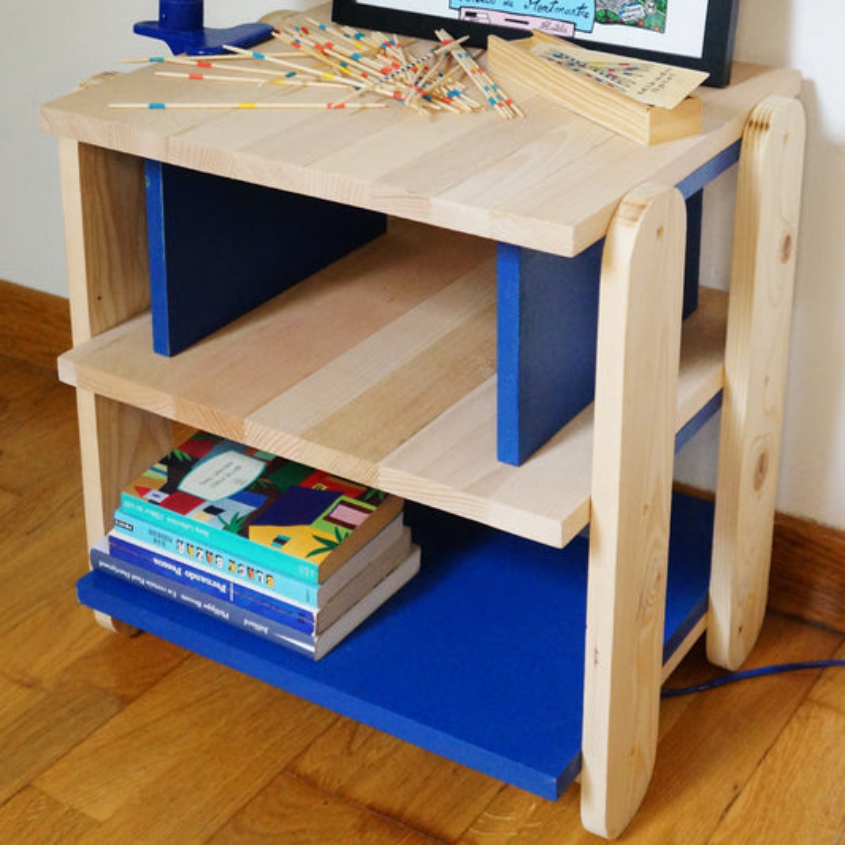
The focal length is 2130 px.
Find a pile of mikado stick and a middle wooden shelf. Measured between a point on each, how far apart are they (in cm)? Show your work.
Pile of mikado stick: pixel (347, 73), depth ≈ 156.1 cm
Middle wooden shelf: pixel (382, 382), depth ≈ 155.9 cm
Difference in the image plane ≈ 22.8 cm
Depth difference = 156.1 - 155.9 = 0.2 cm
Straight-line distance = √(difference in the image plane² + depth difference²) = √(22.8² + 0.2²) = 22.8 cm
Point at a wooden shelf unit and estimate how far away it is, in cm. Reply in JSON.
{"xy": [441, 363], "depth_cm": 158.3}
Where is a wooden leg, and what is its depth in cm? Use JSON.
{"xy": [630, 500], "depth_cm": 142.5}
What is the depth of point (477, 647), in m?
1.60
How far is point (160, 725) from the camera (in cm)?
166.9
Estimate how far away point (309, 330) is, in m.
1.62
